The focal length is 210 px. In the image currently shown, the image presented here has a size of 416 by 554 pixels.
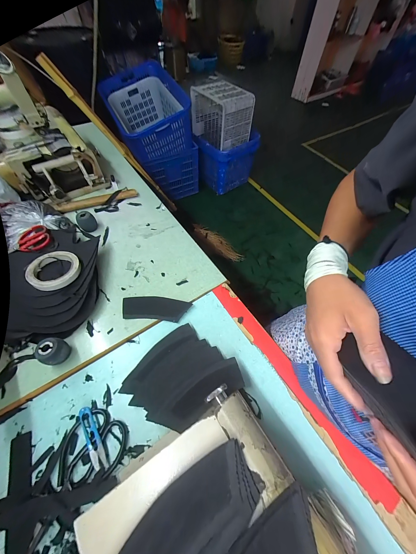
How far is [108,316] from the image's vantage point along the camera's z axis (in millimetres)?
472

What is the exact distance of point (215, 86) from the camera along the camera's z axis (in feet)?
5.054

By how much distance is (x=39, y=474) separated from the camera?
1.114ft

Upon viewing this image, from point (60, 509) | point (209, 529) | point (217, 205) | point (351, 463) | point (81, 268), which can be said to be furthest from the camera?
point (217, 205)

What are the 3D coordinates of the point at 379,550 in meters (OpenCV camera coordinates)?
(0.248, 0.396, 0.298)

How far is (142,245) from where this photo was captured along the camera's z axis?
0.595 meters

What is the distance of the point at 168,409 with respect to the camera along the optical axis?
36.2 centimetres

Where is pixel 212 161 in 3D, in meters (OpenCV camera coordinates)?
(0.036, -0.875, 1.548)

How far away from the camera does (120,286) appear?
51.7 cm

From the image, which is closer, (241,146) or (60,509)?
(60,509)

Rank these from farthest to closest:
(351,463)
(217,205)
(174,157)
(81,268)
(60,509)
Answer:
1. (217,205)
2. (174,157)
3. (81,268)
4. (351,463)
5. (60,509)

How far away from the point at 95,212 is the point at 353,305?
713 millimetres

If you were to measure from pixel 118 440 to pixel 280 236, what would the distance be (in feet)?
5.127

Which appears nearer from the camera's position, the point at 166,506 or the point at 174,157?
the point at 166,506

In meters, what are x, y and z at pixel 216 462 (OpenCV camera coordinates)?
(0.010, 0.206, 0.229)

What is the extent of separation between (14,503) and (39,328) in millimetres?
268

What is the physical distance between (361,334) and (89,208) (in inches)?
29.50

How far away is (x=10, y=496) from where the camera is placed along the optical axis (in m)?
0.326

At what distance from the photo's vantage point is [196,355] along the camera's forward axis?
0.419 meters

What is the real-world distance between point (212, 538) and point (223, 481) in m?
0.043

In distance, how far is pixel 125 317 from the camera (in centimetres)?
47.1

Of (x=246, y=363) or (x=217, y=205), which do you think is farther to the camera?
(x=217, y=205)

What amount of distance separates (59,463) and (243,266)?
129.0 cm
